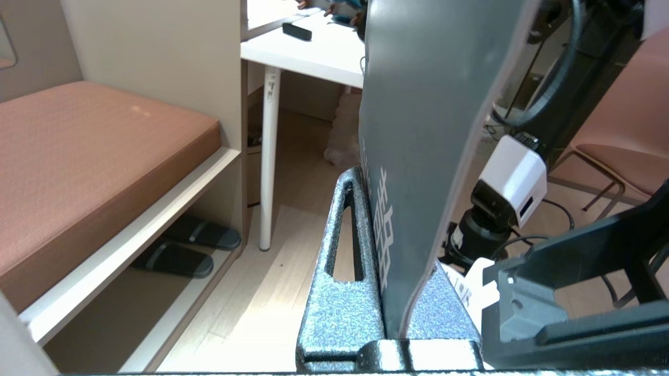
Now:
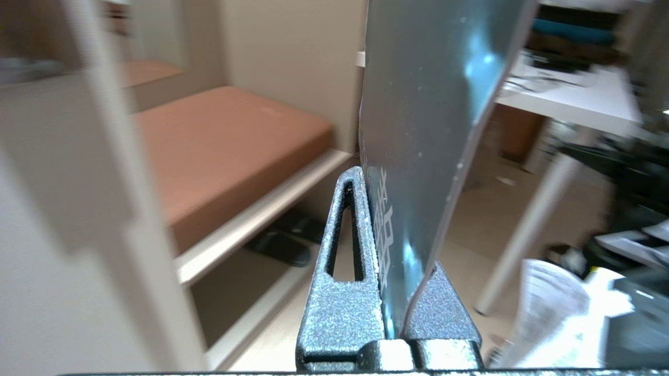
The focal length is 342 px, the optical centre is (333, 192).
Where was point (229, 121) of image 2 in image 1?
[88, 126]
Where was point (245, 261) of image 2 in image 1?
[135, 282]
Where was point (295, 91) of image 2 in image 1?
[169, 85]
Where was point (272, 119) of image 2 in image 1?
[144, 120]
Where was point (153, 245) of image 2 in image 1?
out of view
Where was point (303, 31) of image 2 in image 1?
[170, 17]
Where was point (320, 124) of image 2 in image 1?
[205, 122]
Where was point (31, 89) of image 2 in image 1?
out of view
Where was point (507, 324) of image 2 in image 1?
hidden
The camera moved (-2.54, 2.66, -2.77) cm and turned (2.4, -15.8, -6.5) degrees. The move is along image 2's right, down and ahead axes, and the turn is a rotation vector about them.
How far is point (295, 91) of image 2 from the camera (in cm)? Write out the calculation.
Match in image 1: (169, 85)
Lens distortion: small
Corrected for the turn = (169, 85) rotated by (-2.4, 15.8, 6.5) degrees = (286, 97)
Disparity in x = 286 - 295 = -9 px, too small to triangulate
Depth ≈ 102.3 cm
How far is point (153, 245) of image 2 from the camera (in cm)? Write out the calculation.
Match in image 1: out of view, so can't triangulate
Depth ≈ 40.6 cm
